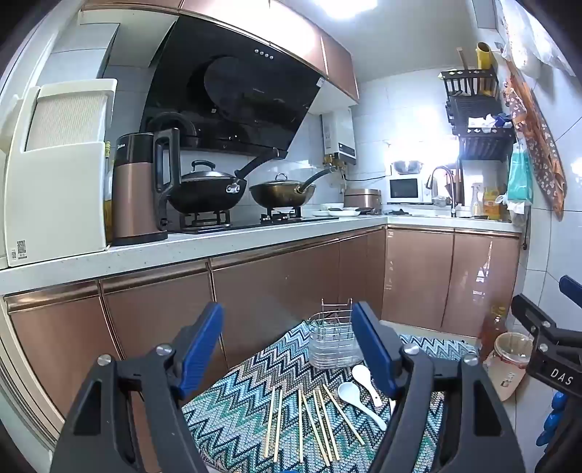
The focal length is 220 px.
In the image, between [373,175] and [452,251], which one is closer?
[452,251]

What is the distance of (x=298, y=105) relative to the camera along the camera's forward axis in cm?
104.2

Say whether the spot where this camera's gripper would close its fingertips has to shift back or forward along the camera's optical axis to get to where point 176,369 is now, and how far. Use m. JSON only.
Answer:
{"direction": "back", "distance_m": 0.062}

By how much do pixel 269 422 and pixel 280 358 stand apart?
22.6cm

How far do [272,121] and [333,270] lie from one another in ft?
2.672

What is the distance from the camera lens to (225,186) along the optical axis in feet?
2.262

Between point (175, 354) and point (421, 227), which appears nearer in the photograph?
point (175, 354)

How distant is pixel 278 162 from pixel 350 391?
1326mm

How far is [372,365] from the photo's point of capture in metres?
0.085

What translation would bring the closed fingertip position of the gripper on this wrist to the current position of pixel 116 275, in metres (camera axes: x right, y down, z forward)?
(-0.329, 0.024, 0.205)

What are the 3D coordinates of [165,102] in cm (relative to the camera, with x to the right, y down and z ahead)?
(-48.9, -57.0, 66.3)

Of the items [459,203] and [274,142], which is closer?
[274,142]

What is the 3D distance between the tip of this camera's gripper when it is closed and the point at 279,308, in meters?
0.567

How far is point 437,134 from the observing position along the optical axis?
1.372 meters

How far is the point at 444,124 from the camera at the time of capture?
4.267 ft

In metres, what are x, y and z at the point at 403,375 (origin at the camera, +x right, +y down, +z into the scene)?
(0.044, 0.050, 0.066)

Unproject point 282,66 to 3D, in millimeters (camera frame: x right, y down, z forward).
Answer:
(-27, -857, 821)

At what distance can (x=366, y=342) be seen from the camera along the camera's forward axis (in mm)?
96

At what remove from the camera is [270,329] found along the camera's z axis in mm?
653

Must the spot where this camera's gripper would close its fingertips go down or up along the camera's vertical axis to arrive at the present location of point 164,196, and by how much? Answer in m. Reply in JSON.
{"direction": "up", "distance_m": 0.144}

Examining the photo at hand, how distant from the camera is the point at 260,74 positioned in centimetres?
77.4

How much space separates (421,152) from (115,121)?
2.073 m

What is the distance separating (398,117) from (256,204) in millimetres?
1495

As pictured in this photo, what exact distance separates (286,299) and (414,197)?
1489mm

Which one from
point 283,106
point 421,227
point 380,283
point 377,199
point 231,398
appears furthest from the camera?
point 377,199

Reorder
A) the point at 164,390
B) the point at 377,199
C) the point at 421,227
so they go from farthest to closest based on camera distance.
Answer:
the point at 377,199 → the point at 421,227 → the point at 164,390

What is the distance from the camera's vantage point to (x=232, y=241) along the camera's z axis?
0.527 m
